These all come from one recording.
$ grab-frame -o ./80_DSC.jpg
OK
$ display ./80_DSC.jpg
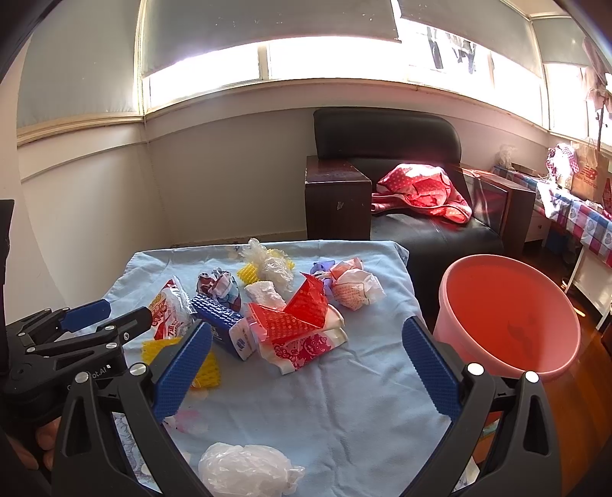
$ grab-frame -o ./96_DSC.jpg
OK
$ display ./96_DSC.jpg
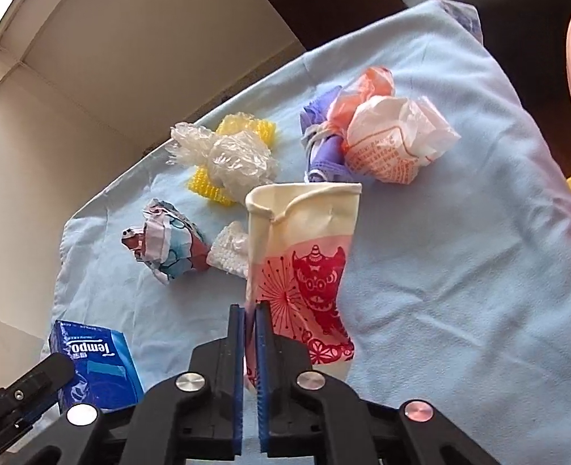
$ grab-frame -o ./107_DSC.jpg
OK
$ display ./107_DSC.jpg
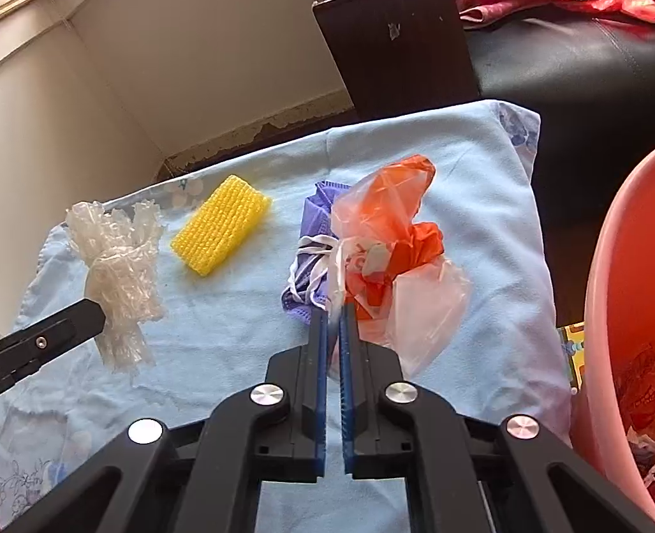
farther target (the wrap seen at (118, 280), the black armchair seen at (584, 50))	the black armchair
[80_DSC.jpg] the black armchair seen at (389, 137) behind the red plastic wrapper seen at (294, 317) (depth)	81 centimetres
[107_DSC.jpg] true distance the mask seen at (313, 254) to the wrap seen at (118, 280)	11 centimetres
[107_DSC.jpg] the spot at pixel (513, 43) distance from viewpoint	51 centimetres
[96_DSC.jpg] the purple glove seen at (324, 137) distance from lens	20 centimetres
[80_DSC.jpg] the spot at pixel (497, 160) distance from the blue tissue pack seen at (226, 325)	197 centimetres
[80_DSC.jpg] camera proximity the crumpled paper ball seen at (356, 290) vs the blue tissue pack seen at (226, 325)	the blue tissue pack
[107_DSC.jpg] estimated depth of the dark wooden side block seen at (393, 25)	42 centimetres
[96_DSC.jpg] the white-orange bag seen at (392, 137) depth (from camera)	16 centimetres
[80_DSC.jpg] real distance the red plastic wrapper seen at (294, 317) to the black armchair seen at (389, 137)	109 centimetres
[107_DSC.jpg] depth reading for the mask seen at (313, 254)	22 centimetres
